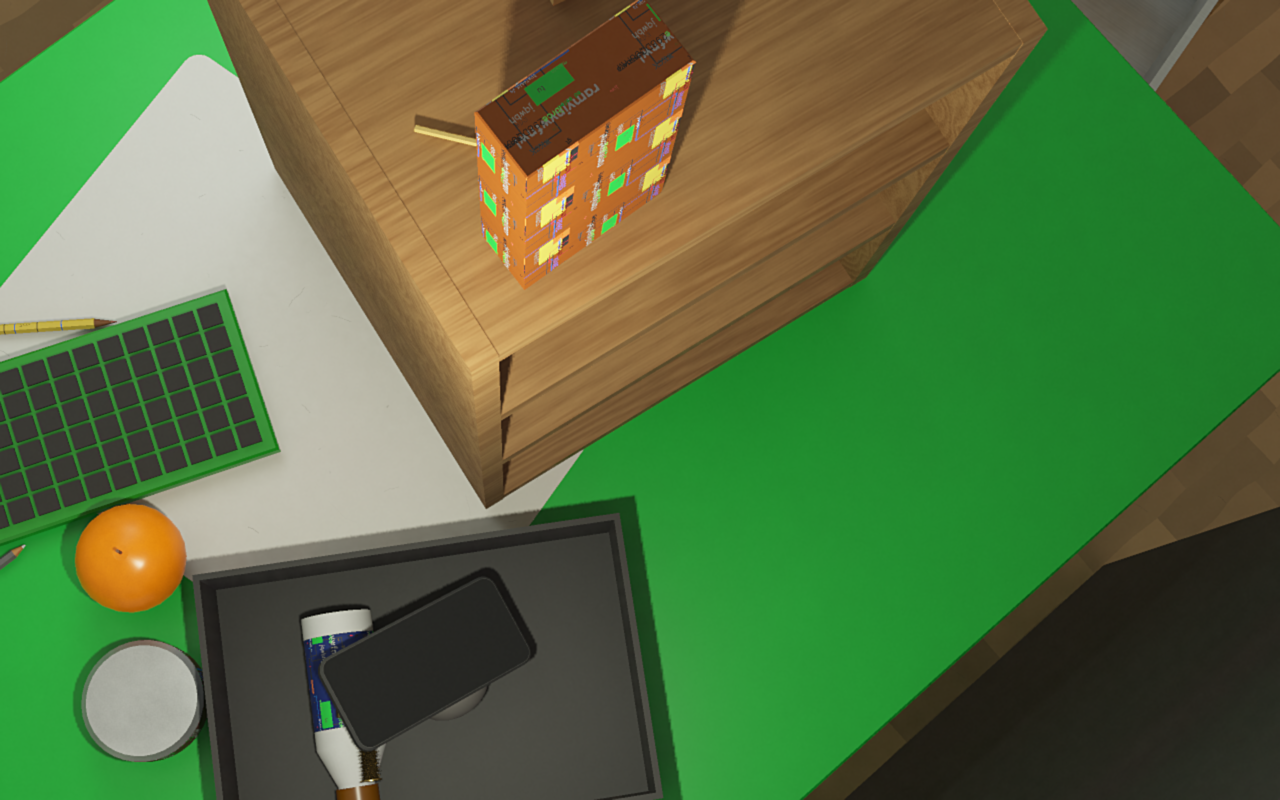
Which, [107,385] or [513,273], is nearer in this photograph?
[513,273]

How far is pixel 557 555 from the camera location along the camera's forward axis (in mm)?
1333

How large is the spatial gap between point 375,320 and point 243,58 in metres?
0.272

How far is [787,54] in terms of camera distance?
0.910 m

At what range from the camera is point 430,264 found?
2.869 ft

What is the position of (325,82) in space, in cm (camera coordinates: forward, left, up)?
(88.9, 15.6, 15.8)

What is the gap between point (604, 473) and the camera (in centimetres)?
135.2

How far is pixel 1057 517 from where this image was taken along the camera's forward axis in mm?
1369

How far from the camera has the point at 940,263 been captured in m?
1.403

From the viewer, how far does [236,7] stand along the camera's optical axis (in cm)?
92.7

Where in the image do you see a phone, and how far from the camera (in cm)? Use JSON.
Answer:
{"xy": [423, 663], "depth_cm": 123.0}

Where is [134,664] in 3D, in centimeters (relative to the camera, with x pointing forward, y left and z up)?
(126.6, 35.7, -18.7)

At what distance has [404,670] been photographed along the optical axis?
1.223m

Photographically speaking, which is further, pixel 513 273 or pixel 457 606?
pixel 457 606

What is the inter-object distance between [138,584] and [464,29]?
537mm

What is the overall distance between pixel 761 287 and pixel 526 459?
0.240 m

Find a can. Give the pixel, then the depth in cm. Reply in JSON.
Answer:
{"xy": [144, 701], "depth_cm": 126.1}

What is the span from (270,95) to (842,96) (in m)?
0.344

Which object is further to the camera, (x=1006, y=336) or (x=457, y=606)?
(x=1006, y=336)
